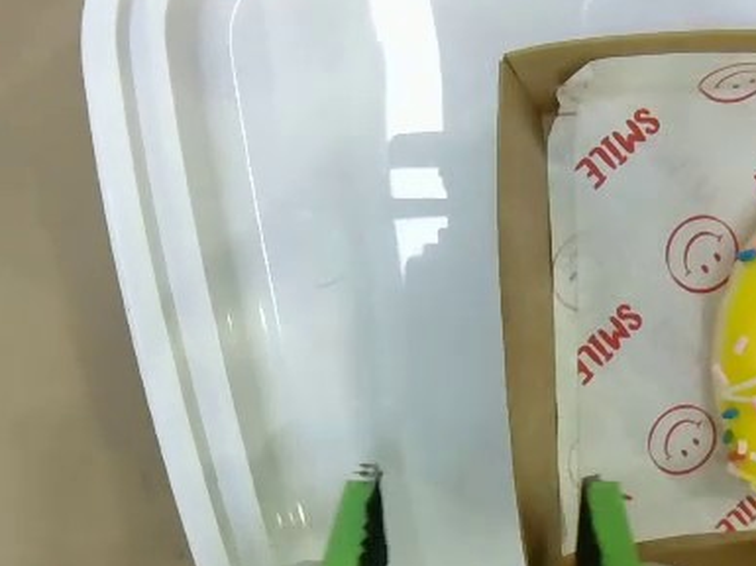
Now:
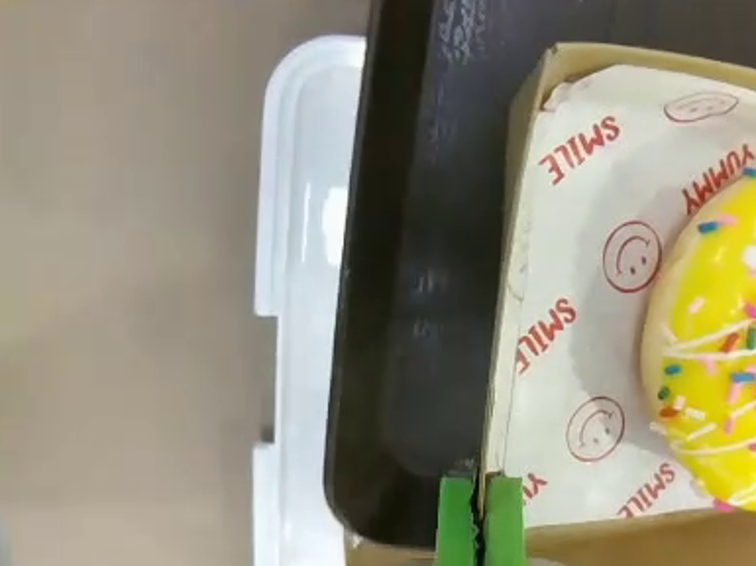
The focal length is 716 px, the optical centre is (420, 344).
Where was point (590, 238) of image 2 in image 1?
moved
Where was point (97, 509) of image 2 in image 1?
out of view
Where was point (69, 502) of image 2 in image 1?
out of view
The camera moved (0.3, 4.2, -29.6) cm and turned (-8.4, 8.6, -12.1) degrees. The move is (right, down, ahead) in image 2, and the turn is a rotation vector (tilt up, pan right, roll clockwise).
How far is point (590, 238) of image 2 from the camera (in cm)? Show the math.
Same point in image 1: it moved, so can't triangulate
Estimated depth ≈ 15.9 cm
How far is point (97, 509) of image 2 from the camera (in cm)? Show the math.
Same point in image 1: out of view, so can't triangulate
Estimated depth ≈ 51.3 cm
